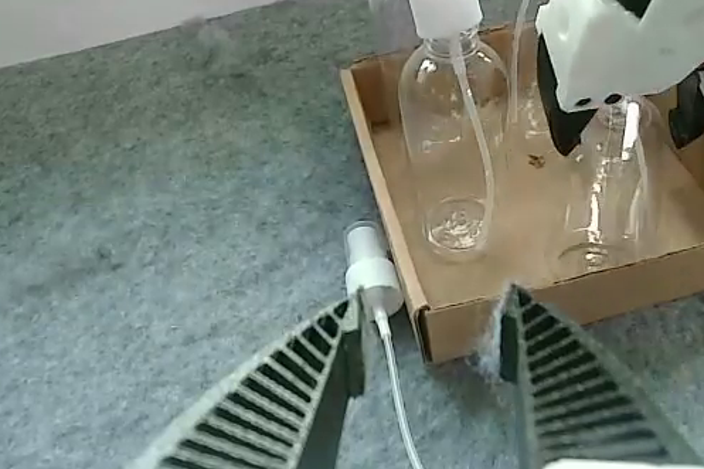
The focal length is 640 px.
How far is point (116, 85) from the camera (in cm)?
39.8
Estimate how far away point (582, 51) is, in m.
0.194
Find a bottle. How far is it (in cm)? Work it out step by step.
Pixel: (452, 88)
Endpoints: (401, 76), (506, 77)
Span in the image = sqrt((506 - 401)^2 + (77 - 76)^2) = 105 px
Real span ≈ 3.8 cm
Depth = focal length * real span / span in the image = 640 * 3.8 / 105 = 23.2 cm
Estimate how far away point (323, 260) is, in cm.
29.2
